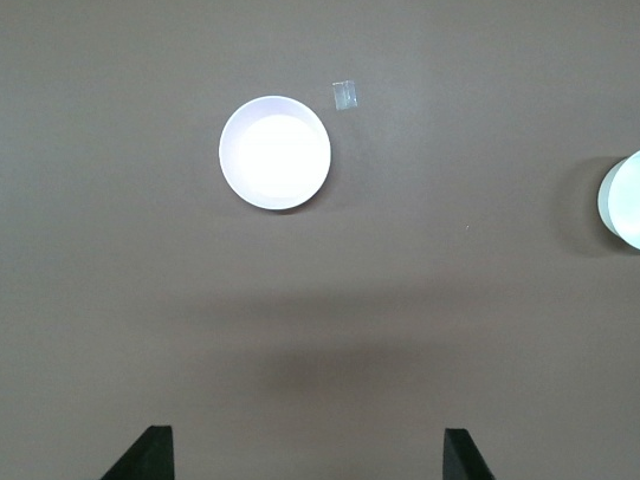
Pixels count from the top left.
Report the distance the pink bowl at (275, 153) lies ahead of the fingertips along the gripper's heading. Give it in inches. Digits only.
14.7

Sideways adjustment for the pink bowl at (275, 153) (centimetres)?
6.4 left

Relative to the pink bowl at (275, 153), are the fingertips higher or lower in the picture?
lower

